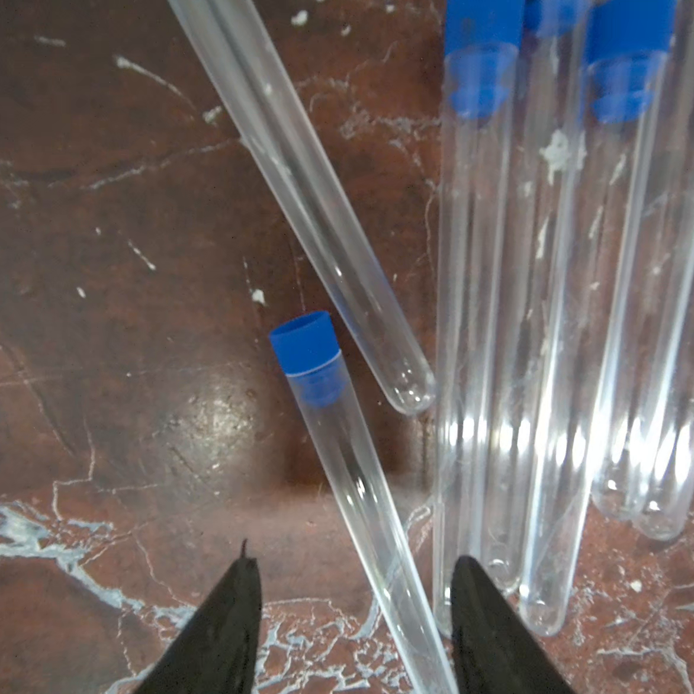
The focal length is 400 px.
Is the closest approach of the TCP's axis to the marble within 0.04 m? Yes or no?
No.
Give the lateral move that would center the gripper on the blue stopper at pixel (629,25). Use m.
0.056 m right.
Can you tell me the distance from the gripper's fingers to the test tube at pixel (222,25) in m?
Approx. 0.121 m.
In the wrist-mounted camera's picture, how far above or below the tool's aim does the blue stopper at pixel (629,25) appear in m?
0.107 m up.
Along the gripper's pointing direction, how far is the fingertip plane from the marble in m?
Approx. 0.027 m.
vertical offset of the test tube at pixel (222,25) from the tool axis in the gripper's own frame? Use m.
0.108 m up.
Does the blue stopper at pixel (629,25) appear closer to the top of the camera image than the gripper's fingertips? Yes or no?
Yes.
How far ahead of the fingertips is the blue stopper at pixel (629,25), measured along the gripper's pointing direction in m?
Approx. 0.038 m.
